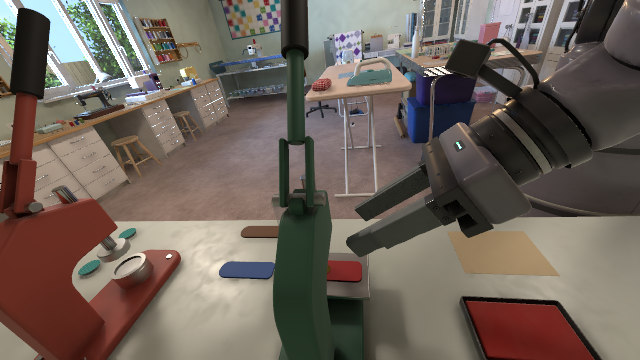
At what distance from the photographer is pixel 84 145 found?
2345 mm

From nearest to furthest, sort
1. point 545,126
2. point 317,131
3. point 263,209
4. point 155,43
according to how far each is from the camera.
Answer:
point 545,126, point 263,209, point 317,131, point 155,43

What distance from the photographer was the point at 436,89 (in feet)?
7.58

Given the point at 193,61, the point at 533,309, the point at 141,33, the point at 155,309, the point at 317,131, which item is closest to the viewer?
the point at 533,309

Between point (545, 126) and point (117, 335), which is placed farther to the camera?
point (117, 335)

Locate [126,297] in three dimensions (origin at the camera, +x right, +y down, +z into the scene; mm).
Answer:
(-312, 189, 369)

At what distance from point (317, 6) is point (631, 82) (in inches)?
249.65

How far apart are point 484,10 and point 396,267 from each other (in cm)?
558.2

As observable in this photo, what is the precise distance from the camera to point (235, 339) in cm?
30.8

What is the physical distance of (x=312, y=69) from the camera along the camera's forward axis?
5.89m

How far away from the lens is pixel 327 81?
1478 mm

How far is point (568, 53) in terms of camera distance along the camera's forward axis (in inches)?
18.87

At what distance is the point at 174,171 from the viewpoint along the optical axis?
2946 mm

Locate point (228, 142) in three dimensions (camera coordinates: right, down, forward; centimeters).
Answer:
(-143.3, -58.7, 358.9)

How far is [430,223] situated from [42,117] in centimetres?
396.3

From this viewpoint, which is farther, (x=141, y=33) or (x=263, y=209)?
(x=141, y=33)

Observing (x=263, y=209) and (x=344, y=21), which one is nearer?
(x=263, y=209)

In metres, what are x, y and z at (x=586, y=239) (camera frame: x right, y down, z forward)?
(0.419, 0.093, 0.360)

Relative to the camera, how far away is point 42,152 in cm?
203.6

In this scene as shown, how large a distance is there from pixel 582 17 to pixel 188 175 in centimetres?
316.4

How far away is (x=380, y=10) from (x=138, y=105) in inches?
199.27

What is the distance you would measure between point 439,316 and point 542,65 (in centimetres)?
343.5

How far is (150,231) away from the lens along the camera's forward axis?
1.744ft
